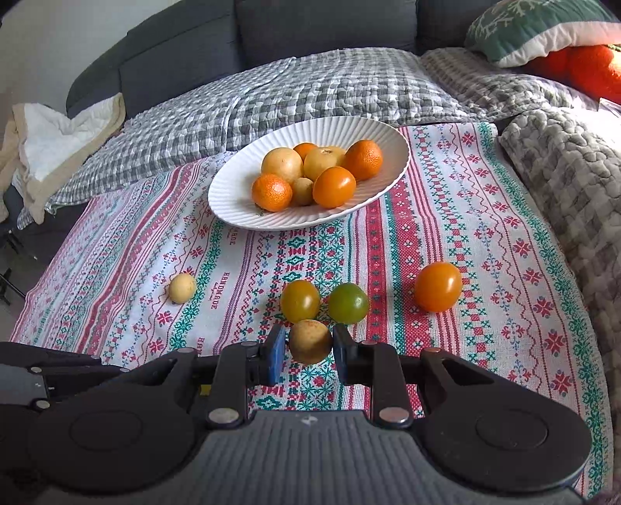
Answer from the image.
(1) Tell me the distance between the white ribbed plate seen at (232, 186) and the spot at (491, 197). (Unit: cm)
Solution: 27.0 cm.
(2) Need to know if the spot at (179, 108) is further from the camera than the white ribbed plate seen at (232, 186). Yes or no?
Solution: Yes.
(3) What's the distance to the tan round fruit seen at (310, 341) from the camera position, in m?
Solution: 0.128 m.
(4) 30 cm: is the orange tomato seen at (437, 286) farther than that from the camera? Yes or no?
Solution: No.
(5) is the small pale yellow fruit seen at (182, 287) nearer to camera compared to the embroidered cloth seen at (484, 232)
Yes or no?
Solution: No.
